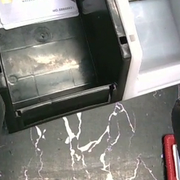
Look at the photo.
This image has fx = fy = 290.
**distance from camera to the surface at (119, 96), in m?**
The image puts the surface at (119, 96) at a depth of 0.295 m.

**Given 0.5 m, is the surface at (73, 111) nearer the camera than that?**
yes

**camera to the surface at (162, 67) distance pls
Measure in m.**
The surface at (162, 67) appears at a camera distance of 0.310 m.

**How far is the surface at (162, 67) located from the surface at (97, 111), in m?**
From the surface at (162, 67) to the surface at (97, 111) it is 0.087 m.

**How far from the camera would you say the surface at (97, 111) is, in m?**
From where the picture was taken, the surface at (97, 111) is about 0.326 m away.

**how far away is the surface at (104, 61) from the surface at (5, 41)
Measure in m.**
Taking depth into account, the surface at (5, 41) and the surface at (104, 61) are 0.106 m apart.

